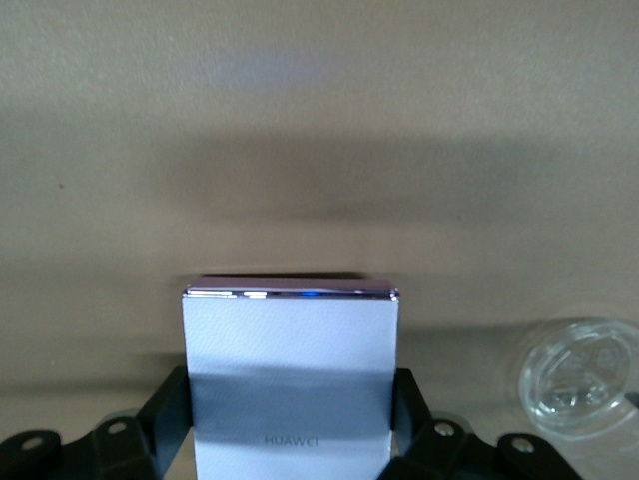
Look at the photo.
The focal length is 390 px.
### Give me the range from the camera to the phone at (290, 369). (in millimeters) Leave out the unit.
132

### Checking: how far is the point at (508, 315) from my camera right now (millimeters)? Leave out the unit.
164

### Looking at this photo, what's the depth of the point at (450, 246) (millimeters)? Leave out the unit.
152

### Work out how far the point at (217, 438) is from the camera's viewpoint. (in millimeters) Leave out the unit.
138

